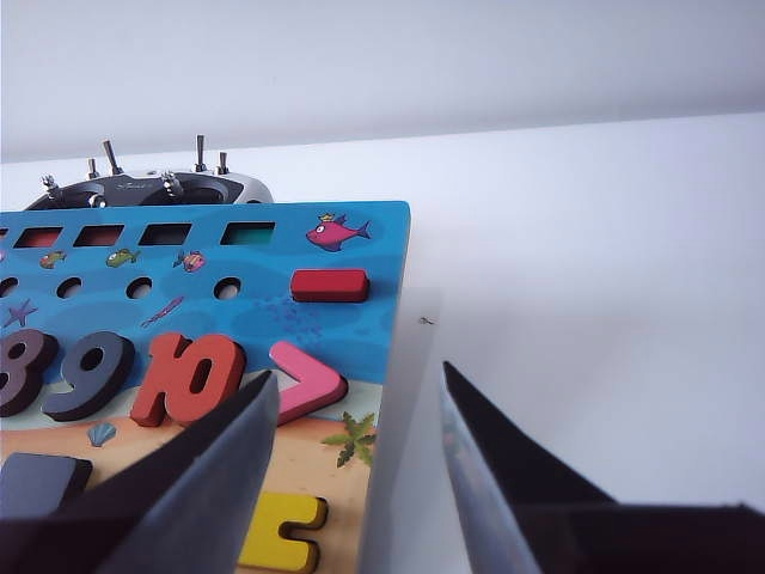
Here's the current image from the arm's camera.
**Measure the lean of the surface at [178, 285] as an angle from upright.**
70 deg

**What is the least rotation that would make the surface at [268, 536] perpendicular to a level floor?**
71 deg

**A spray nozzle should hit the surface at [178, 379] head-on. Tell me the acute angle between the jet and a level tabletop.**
70 deg

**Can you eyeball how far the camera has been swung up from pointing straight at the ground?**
56 deg

